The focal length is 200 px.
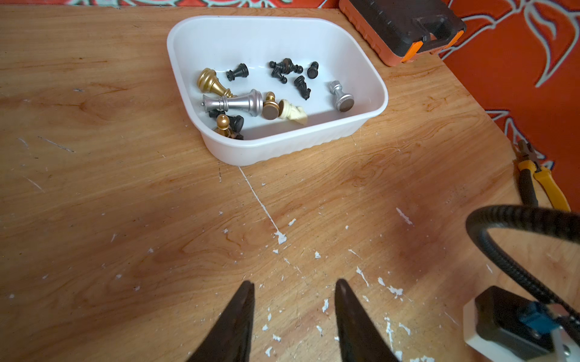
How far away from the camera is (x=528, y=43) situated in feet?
1.417

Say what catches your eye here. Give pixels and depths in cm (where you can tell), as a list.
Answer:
- box [283, 147]
- desk [94, 187]: 18.8 cm

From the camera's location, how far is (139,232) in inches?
7.27

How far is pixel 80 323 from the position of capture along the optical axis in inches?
5.96

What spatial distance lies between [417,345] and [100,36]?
0.500m

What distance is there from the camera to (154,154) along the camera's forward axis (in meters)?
0.215

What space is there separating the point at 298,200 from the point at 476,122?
0.444 metres

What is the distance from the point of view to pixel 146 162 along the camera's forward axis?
210 mm

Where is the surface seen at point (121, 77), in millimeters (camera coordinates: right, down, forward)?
(-203, -108, 240)

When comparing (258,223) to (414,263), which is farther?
(414,263)

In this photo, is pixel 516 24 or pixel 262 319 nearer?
pixel 262 319

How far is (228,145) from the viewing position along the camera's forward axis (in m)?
0.175

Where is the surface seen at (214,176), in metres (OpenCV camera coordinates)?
(-0.087, 0.002, 0.225)

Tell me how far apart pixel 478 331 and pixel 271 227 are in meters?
0.194

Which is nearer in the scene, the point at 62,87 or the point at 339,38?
the point at 62,87

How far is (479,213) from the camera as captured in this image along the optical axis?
0.362 feet

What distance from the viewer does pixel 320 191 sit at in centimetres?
25.5

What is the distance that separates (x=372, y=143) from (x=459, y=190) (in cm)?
16.3
